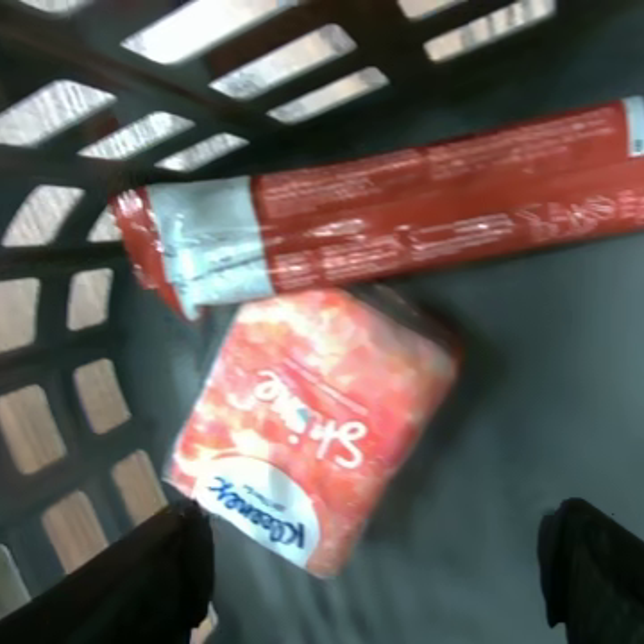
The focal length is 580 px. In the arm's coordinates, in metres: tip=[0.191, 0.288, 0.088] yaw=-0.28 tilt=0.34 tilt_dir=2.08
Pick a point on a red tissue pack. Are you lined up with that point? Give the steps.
Red tissue pack: pixel (321, 421)
Spot straight below the gripper: (428, 421)
Offset right in the picture ≈ -0.027 m
Offset up in the picture ≈ -0.001 m
Picture right, in the arm's axes = (cos(yaw), sin(yaw)) = (cos(-0.28), sin(-0.28)) = (0.961, -0.276)
Picture up, in the arm's axes = (-sin(yaw), cos(yaw)) = (0.276, 0.961)
Move = offset right × picture right + offset up × picture up = -0.027 × (0.961, -0.276) + (-0.001) × (0.276, 0.961) = (-0.026, 0.006) m
New position = tip + move = (0.191, 0.288) + (-0.026, 0.006) = (0.165, 0.294) m
Length of the move = √((-0.026)² + 0.006²) = 0.027 m
Lined up (within 0.02 m)? 0.027 ≥ 0.02, so no
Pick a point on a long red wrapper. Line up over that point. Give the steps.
Long red wrapper: pixel (473, 170)
Spot straight below the gripper: (428, 421)
Offset right in the picture ≈ 0.008 m
Offset up in the picture ≈ 0.059 m
Picture right, in the arm's axes = (cos(yaw), sin(yaw)) = (cos(-0.28), sin(-0.28)) = (0.961, -0.276)
Picture up, in the arm's axes = (-sin(yaw), cos(yaw)) = (0.276, 0.961)
Move = offset right × picture right + offset up × picture up = 0.008 × (0.961, -0.276) + 0.059 × (0.276, 0.961) = (0.024, 0.054) m
New position = tip + move = (0.191, 0.288) + (0.024, 0.054) = (0.215, 0.342) m
Length of the move = √(0.024² + 0.054²) = 0.059 m
Lined up already (within 0.02 m)? 0.059 ≥ 0.02, so no
